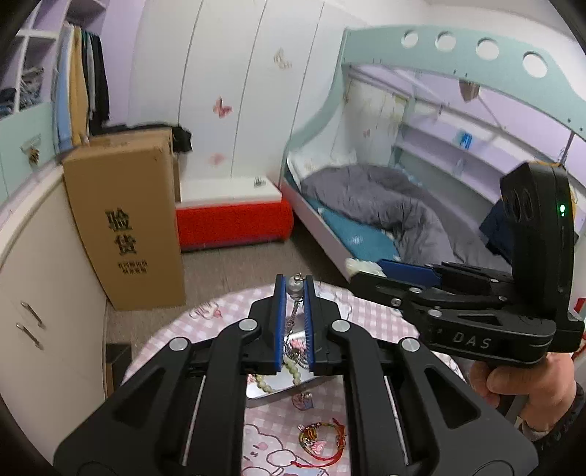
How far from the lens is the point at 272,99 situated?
133.8 cm

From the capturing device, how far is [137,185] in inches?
25.40

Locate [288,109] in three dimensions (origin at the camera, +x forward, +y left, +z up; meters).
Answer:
(1.429, 0.045, 0.808)

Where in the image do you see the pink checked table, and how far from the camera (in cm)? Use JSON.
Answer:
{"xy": [366, 319], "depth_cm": 37.5}

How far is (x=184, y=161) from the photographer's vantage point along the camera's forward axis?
133.2 cm

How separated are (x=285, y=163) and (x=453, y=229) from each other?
1230 millimetres

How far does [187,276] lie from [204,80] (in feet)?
3.932

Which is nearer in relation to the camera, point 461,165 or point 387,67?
point 387,67

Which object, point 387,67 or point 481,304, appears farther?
point 387,67

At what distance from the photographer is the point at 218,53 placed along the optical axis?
3.311 ft

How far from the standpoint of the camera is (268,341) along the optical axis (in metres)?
0.074

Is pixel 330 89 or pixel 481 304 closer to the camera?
pixel 481 304

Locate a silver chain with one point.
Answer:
(295,293)

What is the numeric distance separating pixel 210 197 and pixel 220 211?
0.105m

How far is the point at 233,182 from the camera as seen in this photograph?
148.0 cm

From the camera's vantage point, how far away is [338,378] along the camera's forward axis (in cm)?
27.5

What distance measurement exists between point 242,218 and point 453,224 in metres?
1.308

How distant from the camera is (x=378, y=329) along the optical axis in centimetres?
35.9

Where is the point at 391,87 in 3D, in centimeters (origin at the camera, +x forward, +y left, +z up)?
(158.5, -84.5, 120.9)
